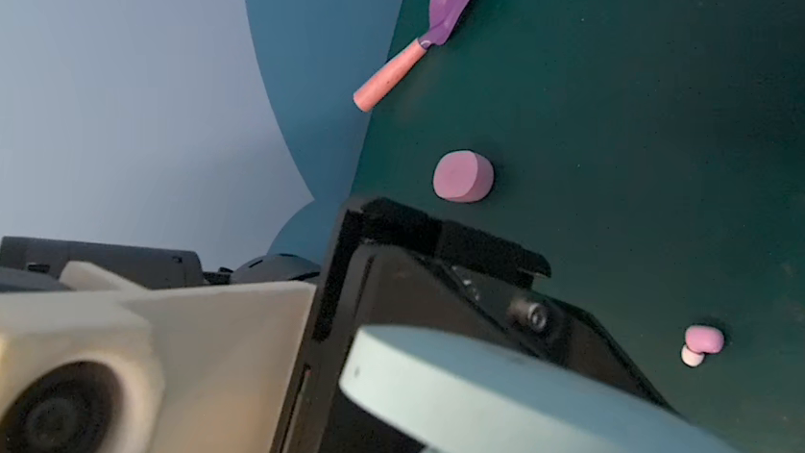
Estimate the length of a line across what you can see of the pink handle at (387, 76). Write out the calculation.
Actual span ≈ 9.8 cm
Opposite edges: (357, 107), (421, 43)
Span in the image = √((421 - 357)² + (107 - 43)²) = 91 px
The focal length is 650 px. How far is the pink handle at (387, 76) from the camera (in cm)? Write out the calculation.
Distance = focal length · actual span / span in the image = 650 · 9.8 / 91 = 70.0 cm
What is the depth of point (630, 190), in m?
0.462
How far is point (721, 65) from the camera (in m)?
0.428
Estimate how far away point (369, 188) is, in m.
0.735
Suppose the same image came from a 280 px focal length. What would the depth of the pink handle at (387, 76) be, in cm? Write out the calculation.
Distance = focal length · actual span / span in the image = 280 · 9.8 / 91 = 30.2 cm
